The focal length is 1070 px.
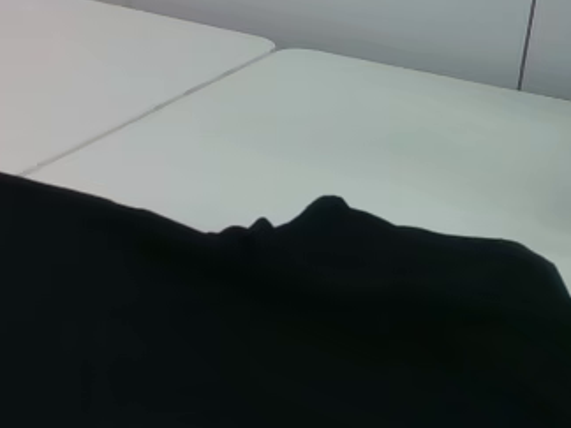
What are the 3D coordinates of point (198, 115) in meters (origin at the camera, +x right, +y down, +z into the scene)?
(-0.057, -0.065, 0.711)

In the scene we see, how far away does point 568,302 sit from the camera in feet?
1.613

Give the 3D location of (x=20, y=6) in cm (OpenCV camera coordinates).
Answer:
(-21.5, -17.0, 89.9)

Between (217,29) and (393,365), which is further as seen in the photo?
(217,29)

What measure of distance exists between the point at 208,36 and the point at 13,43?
0.152 meters

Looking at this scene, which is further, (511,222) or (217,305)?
(511,222)

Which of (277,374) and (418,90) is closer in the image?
(277,374)

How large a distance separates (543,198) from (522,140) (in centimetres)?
9.9

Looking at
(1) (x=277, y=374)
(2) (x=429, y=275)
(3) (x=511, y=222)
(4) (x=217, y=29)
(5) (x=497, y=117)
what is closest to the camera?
(1) (x=277, y=374)

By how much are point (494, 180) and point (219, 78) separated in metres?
0.234

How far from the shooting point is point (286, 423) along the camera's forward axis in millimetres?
405

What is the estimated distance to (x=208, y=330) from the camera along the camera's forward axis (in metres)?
0.455

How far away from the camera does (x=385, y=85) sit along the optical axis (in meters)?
0.805

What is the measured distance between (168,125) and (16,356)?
0.280 meters

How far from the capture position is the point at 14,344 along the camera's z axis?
443mm

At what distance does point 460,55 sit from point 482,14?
0.122 feet

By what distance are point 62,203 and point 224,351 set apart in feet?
0.506

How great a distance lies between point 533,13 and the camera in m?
0.810

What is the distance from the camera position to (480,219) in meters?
0.599

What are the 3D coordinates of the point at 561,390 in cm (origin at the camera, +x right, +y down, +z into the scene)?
(11.2, 7.2, 43.2)

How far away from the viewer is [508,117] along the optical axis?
0.763 meters

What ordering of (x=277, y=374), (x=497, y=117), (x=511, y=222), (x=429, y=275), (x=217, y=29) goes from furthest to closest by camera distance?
1. (x=217, y=29)
2. (x=497, y=117)
3. (x=511, y=222)
4. (x=429, y=275)
5. (x=277, y=374)

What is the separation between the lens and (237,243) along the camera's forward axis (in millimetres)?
516
